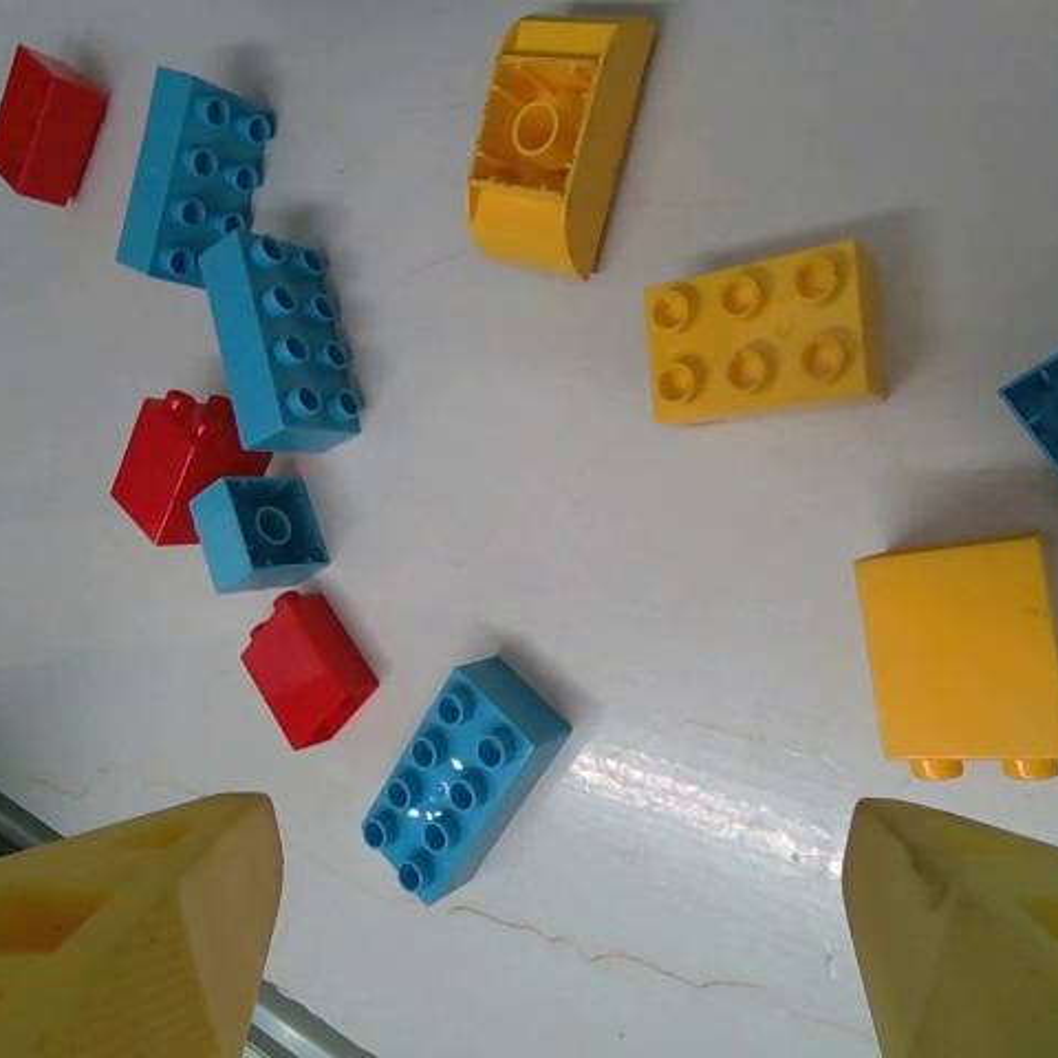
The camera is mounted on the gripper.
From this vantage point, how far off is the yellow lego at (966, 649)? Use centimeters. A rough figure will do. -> 15 centimeters, roughly.
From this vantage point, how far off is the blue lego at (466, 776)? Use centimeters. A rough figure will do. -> 23 centimeters, roughly.
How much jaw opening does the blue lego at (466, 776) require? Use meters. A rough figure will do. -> Maybe 0.03 meters.
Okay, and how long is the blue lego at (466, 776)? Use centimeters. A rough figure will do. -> Estimated 7 centimeters.
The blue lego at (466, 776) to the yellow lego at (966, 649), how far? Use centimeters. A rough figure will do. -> About 13 centimeters apart.
